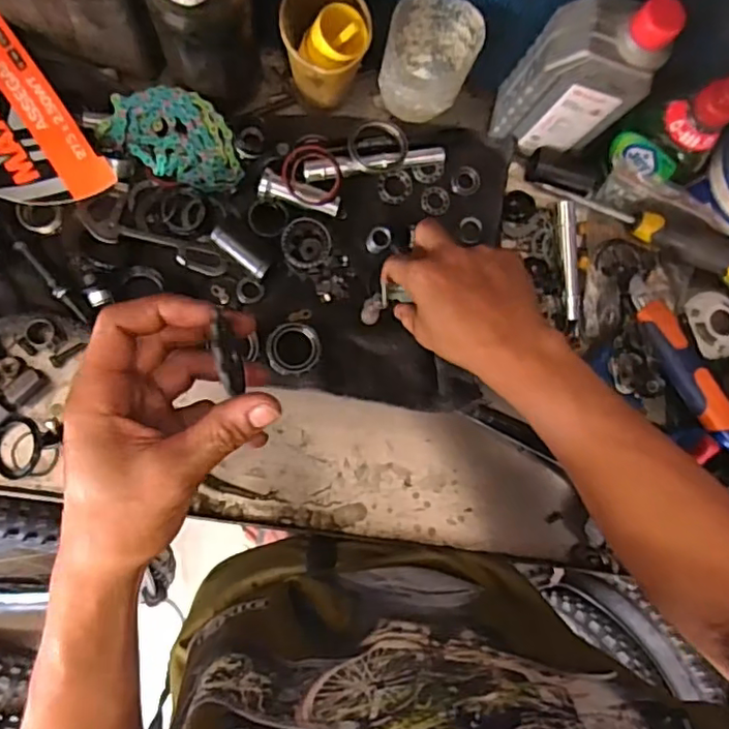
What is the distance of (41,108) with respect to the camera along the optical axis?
0.487 m

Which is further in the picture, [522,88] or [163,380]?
[522,88]

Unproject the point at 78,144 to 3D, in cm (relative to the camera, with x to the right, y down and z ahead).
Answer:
(-22.8, -17.5, 48.5)

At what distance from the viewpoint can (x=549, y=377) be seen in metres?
0.410

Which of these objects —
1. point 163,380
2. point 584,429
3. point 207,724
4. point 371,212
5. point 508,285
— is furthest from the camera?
point 371,212

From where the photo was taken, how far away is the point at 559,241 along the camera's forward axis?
0.563 metres

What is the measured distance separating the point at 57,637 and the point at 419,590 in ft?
0.730

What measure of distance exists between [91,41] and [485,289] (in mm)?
359

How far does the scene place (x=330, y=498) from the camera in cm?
51.5

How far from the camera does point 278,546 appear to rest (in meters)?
0.516

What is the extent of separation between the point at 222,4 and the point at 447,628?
0.424 meters

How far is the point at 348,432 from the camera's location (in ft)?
1.727

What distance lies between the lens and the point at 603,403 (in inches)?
15.67

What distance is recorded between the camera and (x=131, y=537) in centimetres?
28.5

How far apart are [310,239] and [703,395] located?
1.194ft

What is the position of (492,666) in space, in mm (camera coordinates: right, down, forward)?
(64, 151, 307)

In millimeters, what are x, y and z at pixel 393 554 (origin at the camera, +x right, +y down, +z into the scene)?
(23, 149, 481)

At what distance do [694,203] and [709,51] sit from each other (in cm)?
12.1

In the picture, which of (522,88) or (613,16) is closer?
(613,16)

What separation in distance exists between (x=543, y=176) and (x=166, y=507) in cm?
43.5

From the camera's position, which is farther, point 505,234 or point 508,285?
point 505,234

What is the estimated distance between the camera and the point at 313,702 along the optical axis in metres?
0.311

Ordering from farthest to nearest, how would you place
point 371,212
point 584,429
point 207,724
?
point 371,212, point 584,429, point 207,724
